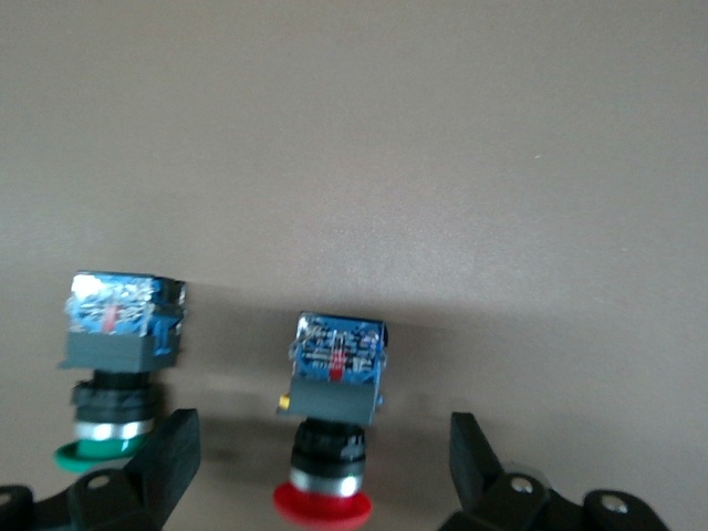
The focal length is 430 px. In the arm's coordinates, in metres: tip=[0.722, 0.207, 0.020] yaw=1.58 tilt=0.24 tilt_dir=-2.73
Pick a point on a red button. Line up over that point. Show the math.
Red button: pixel (330, 443)
Where the gripper would land: (328, 423)
Error right in the picture ≈ 0.001 m
Error up in the picture ≈ -0.007 m
Picture right, in the arm's axes = (cos(yaw), sin(yaw)) = (cos(1.58), sin(1.58)) = (-0.009, 1.000)
Picture up, in the arm's axes = (-sin(yaw), cos(yaw)) = (-1.000, -0.009)
Move = error right × picture right + error up × picture up = 0.001 × (-0.009, 1.000) + (-0.007) × (-1.000, -0.009) = (0.007, 0.001) m
Target = tip + move = (0.722, 0.207) + (0.007, 0.001) = (0.729, 0.208) m
Length of the move = √(0.007² + 0.001²) = 0.007 m
Lined up before moving (within 0.02 m)? 0.007 < 0.02, so yes
